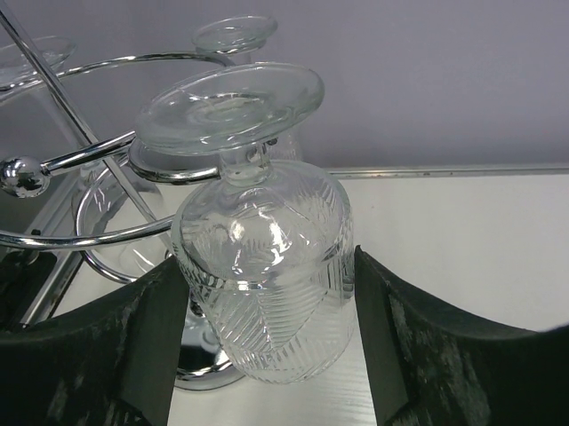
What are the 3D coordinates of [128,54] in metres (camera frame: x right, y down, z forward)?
(-0.191, -0.193, 0.416)

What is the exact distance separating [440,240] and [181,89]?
0.32m

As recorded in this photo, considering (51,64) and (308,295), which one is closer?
(308,295)

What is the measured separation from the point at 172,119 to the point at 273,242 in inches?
1.89

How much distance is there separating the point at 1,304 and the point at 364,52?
1.594ft

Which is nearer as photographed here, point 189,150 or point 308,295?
point 189,150

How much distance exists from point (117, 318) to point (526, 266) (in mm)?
365

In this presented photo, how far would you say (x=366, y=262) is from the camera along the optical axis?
5.05 inches

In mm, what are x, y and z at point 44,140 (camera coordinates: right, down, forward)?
(-380, -117, 542)

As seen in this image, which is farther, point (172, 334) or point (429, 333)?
point (172, 334)

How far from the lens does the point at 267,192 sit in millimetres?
111

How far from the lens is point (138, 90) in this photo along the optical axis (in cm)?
45.3

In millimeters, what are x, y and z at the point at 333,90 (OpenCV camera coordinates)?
(57, -150, 422)

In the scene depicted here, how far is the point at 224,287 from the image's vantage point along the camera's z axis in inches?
4.36

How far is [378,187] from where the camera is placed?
0.43 meters

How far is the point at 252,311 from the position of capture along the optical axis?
0.12m

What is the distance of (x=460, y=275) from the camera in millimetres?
334

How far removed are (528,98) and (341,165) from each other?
0.23 m

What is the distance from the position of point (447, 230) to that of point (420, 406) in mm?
330

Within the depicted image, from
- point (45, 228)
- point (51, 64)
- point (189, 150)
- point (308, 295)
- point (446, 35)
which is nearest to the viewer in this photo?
point (189, 150)

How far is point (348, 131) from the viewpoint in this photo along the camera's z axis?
1.523ft

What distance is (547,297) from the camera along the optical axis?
30.7 cm

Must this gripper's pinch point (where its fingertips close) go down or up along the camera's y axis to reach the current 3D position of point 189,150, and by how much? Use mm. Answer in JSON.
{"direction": "up", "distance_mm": 37}

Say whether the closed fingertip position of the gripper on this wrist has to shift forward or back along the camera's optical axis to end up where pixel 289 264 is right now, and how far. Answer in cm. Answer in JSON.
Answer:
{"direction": "back", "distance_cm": 3.9}

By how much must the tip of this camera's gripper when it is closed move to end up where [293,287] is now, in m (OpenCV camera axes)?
(0.008, 0.004, -0.036)

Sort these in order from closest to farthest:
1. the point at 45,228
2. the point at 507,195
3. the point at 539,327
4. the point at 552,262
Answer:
the point at 539,327
the point at 552,262
the point at 507,195
the point at 45,228

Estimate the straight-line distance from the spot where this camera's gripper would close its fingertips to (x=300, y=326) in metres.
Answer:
0.03
